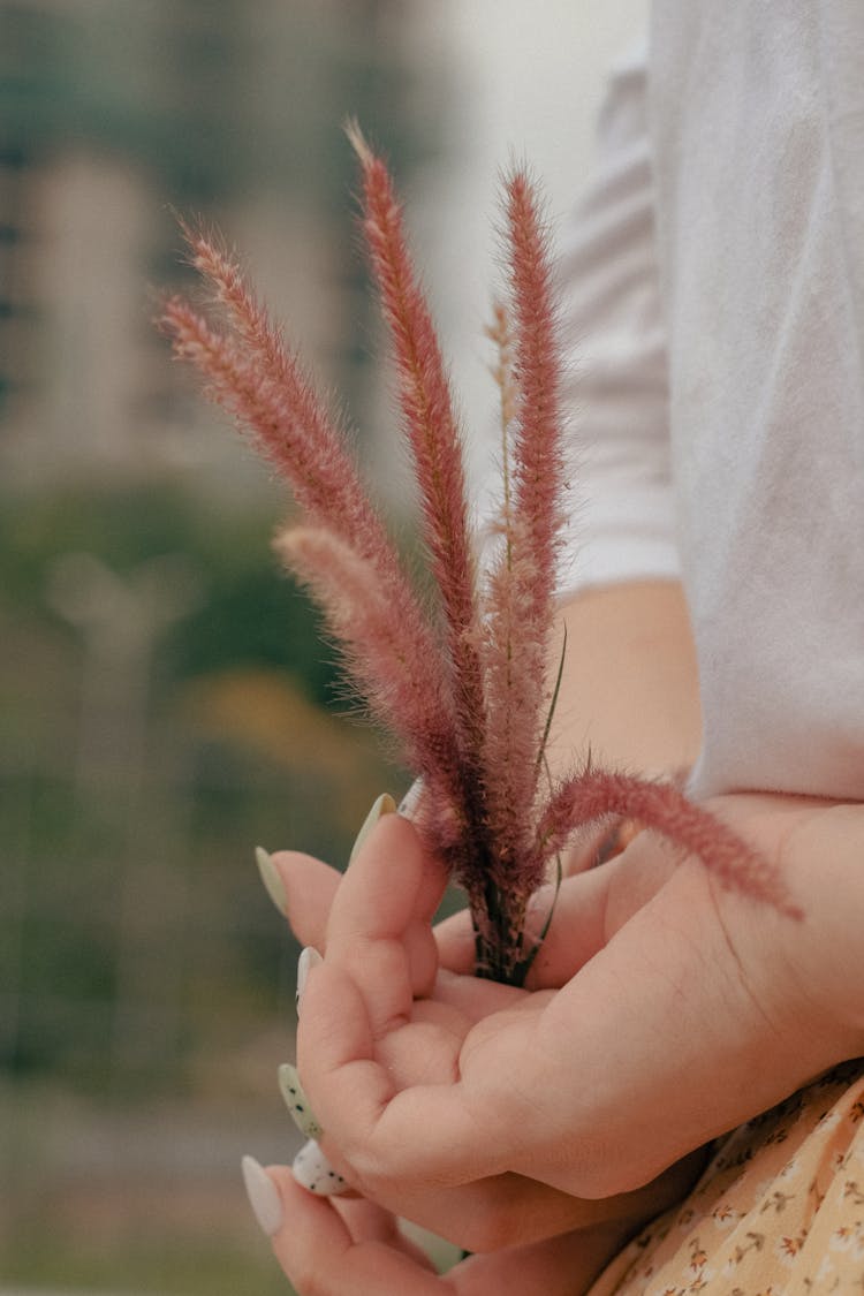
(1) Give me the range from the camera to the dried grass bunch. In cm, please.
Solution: 50.2 centimeters.
